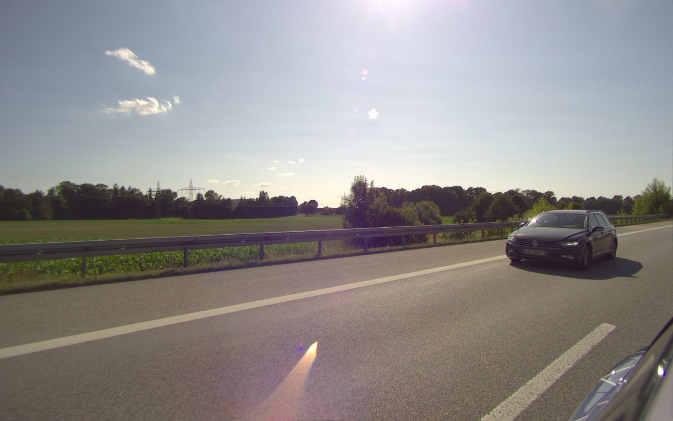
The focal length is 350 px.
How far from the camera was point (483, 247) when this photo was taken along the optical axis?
12430 mm

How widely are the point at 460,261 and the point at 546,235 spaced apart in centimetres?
218

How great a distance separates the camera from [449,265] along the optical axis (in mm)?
8998

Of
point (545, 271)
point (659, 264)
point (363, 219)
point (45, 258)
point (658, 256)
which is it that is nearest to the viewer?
point (45, 258)

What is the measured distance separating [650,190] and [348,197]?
176 ft

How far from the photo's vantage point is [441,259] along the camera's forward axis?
9.65 m

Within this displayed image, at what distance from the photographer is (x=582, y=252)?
834 centimetres

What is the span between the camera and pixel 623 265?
29.5 ft

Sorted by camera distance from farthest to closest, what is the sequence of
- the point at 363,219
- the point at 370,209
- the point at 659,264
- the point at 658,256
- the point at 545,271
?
the point at 370,209 > the point at 363,219 > the point at 658,256 > the point at 659,264 > the point at 545,271

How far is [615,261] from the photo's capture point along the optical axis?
9489 millimetres

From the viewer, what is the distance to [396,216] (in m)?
42.6

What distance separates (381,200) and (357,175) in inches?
174

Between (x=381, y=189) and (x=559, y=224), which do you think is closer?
(x=559, y=224)

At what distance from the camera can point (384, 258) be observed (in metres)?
9.75

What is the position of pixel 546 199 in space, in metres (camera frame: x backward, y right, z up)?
(-31.30, 19.34, 0.64)

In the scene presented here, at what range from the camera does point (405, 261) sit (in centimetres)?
918

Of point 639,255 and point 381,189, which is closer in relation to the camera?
point 639,255

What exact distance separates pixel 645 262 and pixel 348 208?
113 feet

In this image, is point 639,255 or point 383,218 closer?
point 639,255

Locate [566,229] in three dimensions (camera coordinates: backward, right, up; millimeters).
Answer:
(-8858, 5985, -569)

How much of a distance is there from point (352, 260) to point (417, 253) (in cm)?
246

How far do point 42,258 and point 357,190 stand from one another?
3653 centimetres

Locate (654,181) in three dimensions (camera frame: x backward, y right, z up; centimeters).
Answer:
(-5748, 5325, 396)
